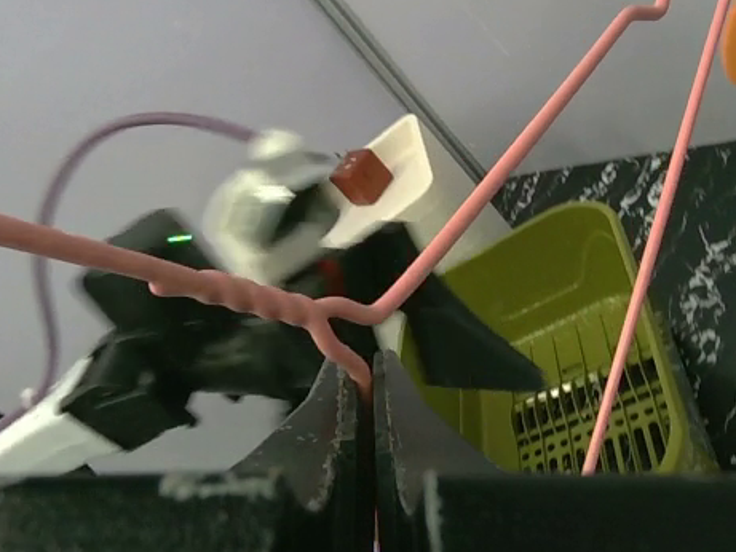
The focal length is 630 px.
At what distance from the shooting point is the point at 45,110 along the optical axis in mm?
807

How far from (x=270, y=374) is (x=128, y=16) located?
2.401 feet

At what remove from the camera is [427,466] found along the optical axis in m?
0.079

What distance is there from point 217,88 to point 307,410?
90.8 centimetres

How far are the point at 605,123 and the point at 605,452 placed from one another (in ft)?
1.727

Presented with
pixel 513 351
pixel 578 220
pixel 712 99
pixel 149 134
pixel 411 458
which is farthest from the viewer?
pixel 149 134

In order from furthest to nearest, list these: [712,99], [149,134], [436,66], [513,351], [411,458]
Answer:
[436,66] → [149,134] → [712,99] → [513,351] → [411,458]

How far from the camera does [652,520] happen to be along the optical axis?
0.105ft

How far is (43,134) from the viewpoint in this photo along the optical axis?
2.646 ft

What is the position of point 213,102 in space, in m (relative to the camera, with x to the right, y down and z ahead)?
(-0.230, -0.257, 0.929)

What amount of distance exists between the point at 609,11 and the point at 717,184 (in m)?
0.259

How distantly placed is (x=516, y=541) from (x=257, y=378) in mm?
315

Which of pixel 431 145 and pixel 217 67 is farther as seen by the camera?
pixel 217 67

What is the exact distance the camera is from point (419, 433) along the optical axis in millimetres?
92

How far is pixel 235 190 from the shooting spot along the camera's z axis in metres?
0.301

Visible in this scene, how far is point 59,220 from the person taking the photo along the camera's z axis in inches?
32.20

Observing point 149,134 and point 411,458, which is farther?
point 149,134

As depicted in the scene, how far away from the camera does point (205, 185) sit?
3.011 feet

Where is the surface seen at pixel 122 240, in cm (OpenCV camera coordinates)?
(-13.0, -1.9, 33.2)

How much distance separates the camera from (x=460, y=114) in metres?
1.100

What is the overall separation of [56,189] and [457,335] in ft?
2.166

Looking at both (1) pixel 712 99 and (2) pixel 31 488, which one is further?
(1) pixel 712 99

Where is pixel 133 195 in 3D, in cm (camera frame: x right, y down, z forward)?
(-32.4, -11.1, 86.4)
